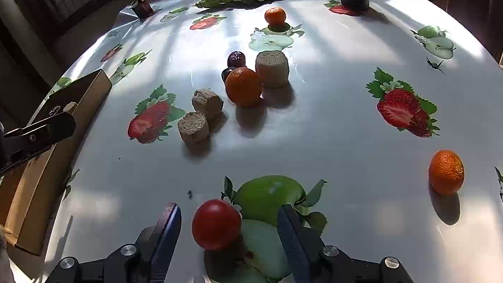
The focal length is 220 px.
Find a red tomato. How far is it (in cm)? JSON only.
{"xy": [216, 225], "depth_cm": 11.0}
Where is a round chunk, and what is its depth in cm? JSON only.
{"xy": [271, 65], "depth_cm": 18.2}
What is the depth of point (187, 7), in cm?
48.8
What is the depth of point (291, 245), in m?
0.08
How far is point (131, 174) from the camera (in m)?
0.19
